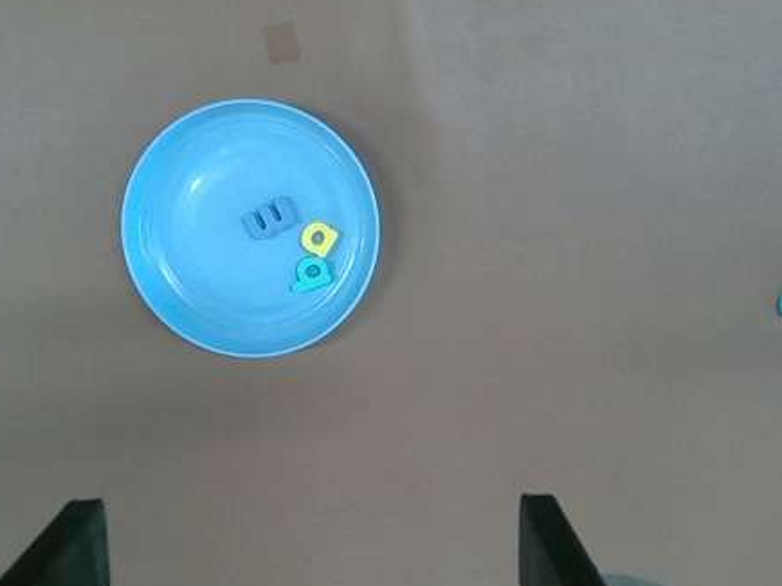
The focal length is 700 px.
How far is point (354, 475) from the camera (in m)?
0.58
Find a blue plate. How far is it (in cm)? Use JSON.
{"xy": [229, 188], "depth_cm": 55.0}
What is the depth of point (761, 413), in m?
0.57
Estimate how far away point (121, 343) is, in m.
0.57
